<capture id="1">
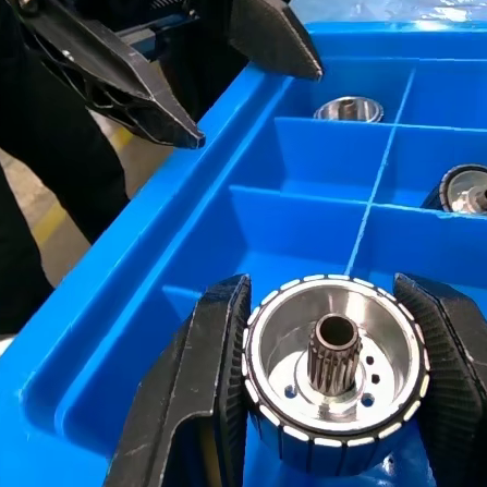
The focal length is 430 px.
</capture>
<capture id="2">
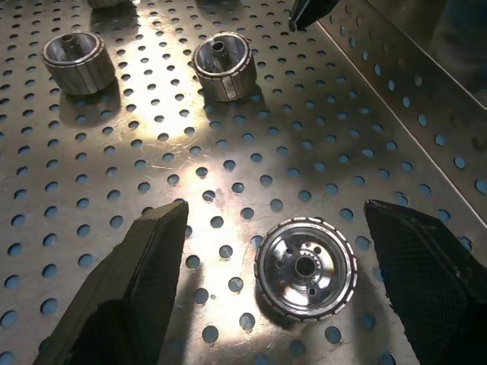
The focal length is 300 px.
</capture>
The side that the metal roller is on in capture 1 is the right.
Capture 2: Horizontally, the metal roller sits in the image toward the left.
